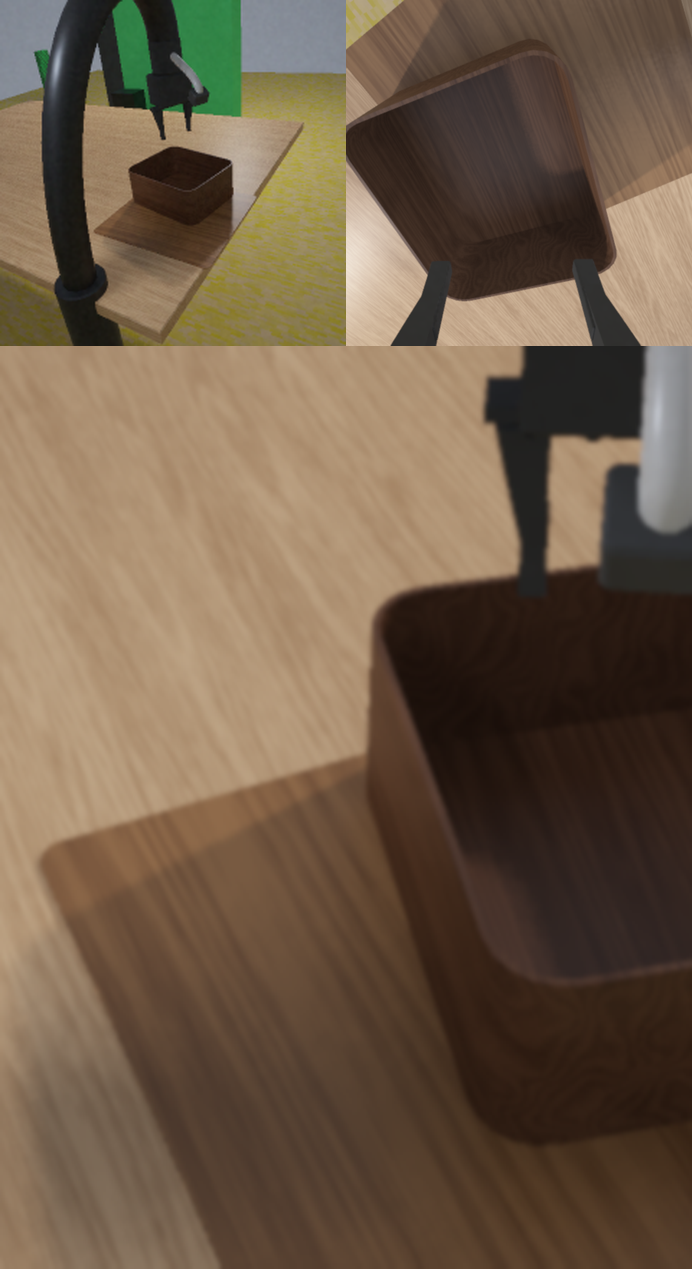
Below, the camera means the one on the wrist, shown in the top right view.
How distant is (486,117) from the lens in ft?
0.91

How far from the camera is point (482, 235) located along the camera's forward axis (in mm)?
351

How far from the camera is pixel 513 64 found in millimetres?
253

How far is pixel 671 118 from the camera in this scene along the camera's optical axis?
28.1 centimetres

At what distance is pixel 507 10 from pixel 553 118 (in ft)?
0.33

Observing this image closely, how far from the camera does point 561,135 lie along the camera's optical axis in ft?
0.94

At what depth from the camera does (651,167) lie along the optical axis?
1.008 feet

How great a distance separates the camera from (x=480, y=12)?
23.5 cm

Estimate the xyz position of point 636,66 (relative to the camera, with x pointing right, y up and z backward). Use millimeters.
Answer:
(103, 94, -257)

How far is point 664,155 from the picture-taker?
0.30m

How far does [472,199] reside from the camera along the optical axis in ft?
1.06

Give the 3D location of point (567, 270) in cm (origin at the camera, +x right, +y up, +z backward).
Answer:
(4.5, -9.4, -27.6)

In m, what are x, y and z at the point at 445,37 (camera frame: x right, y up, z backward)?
(-0.065, 0.118, -0.244)

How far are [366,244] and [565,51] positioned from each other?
0.34m
